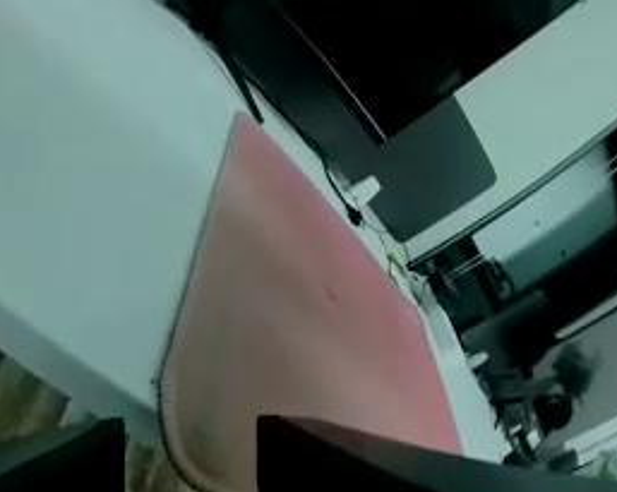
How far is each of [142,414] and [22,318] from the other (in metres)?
0.051

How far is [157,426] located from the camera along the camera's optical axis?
0.353ft

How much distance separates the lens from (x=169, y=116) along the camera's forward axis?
0.813 ft

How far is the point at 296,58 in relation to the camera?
581 millimetres

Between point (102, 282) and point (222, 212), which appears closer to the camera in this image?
point (102, 282)

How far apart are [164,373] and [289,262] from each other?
159 millimetres

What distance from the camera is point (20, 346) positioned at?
0.271 feet

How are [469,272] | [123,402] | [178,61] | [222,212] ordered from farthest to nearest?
[469,272] → [178,61] → [222,212] → [123,402]

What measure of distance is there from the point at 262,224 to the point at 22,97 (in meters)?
0.179

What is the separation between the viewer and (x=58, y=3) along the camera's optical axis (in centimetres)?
20.4

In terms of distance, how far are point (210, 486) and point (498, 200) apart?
1147 mm

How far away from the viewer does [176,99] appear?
0.910 ft

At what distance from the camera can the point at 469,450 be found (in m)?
0.524

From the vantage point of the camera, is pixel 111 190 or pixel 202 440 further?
pixel 111 190

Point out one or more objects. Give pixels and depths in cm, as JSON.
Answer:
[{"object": "desk mat", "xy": [313, 334], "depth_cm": 23.9}]

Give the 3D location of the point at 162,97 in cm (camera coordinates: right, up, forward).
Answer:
(-10.9, 12.0, 25.8)

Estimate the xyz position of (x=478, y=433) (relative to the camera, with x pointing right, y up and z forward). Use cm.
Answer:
(34.9, -35.4, 68.2)

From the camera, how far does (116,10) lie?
291 millimetres
